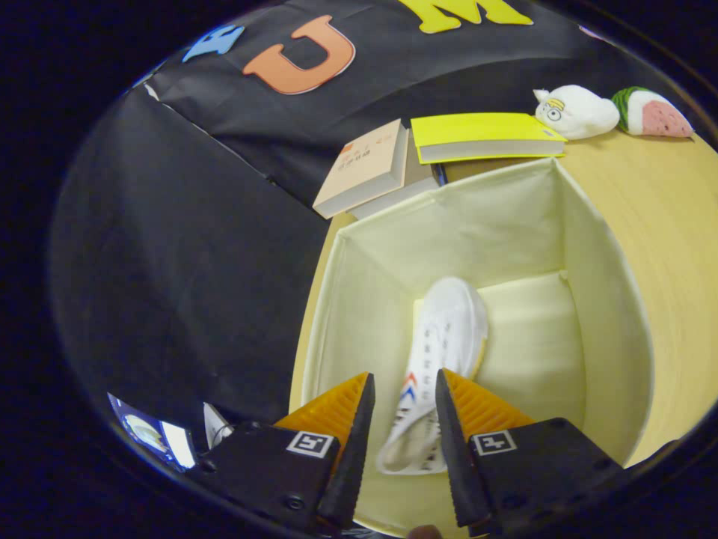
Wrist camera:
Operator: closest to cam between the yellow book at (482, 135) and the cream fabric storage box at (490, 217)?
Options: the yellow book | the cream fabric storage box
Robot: the cream fabric storage box
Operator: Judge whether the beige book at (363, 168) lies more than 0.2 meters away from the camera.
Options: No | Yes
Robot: Yes
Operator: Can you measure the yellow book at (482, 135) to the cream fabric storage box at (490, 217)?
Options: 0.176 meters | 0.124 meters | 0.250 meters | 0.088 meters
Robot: 0.250 meters
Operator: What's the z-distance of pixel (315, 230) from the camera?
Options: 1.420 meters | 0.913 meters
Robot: 0.913 meters
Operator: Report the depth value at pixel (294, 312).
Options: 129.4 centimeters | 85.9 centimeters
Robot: 85.9 centimeters
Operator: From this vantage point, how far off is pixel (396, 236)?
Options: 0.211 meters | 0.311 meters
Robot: 0.211 meters
